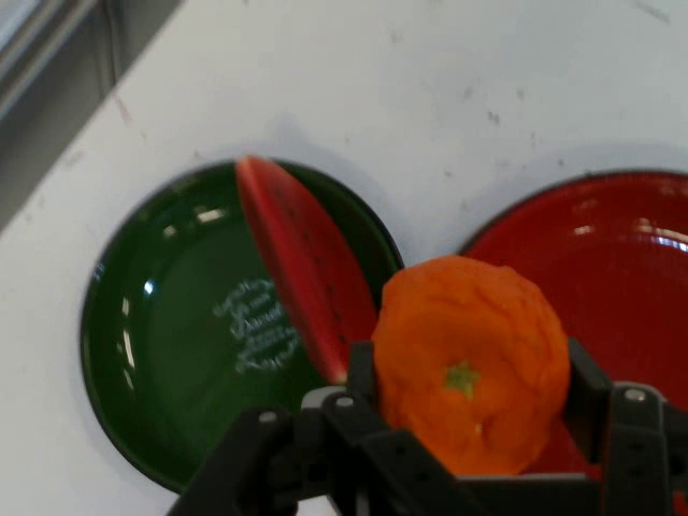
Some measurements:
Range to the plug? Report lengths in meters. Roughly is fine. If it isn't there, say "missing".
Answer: missing
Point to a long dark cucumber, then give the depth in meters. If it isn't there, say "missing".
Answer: missing
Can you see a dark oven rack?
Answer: no
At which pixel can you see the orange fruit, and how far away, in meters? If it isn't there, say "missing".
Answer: 469,359, 0.16 m
